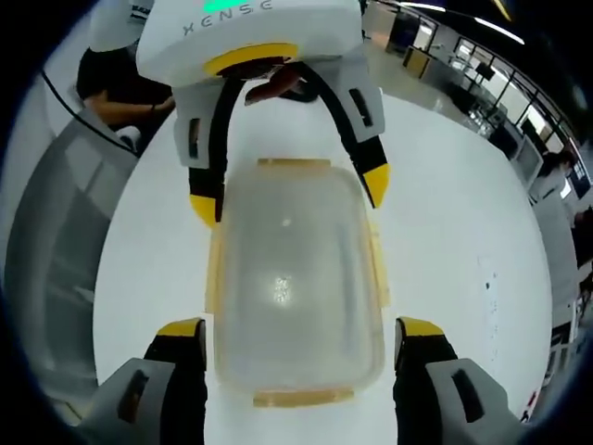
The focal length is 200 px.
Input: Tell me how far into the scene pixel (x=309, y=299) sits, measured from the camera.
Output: Roughly 178 millimetres.
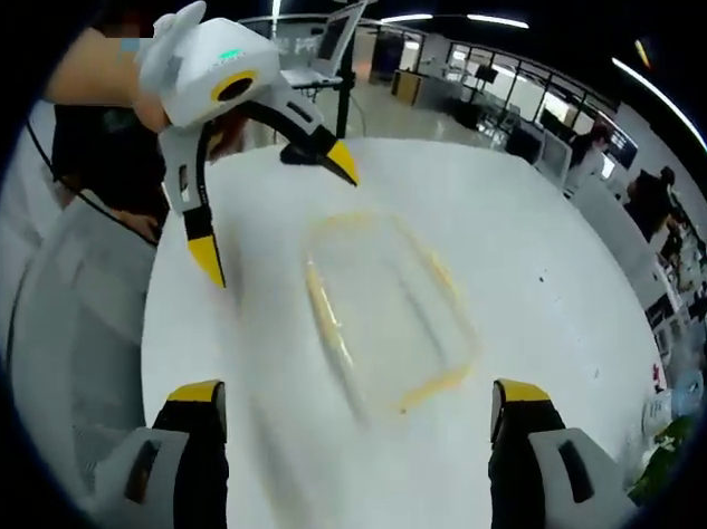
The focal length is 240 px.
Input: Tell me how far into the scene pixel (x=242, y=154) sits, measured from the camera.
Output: Roughly 462 millimetres.
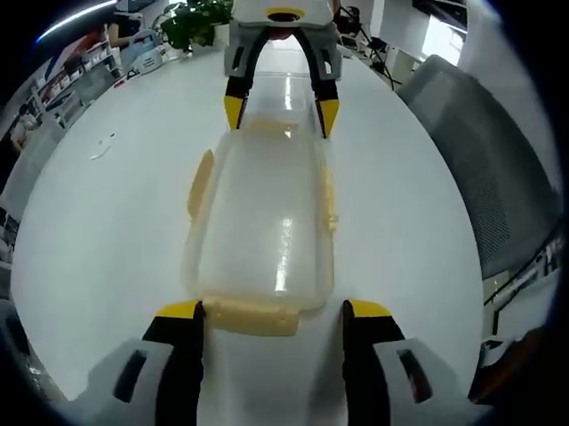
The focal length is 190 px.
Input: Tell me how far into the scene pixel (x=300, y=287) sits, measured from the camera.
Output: Roughly 126 millimetres.
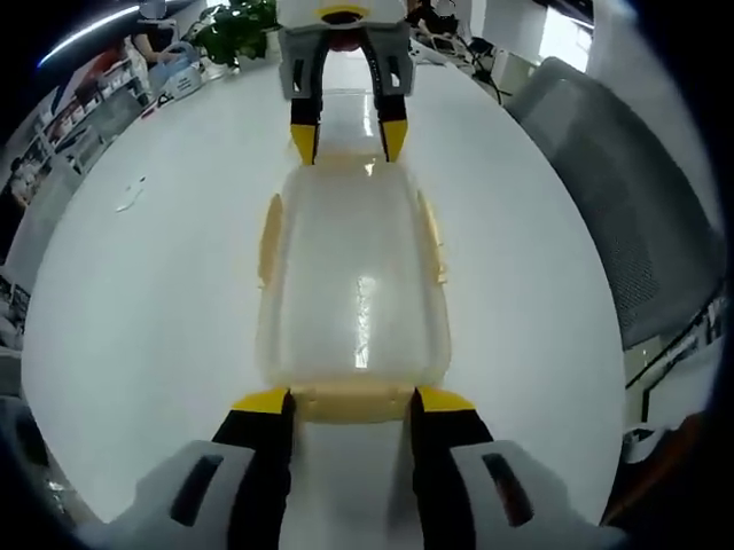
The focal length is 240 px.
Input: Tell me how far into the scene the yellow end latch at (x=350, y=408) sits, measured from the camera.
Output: Roughly 106 millimetres.
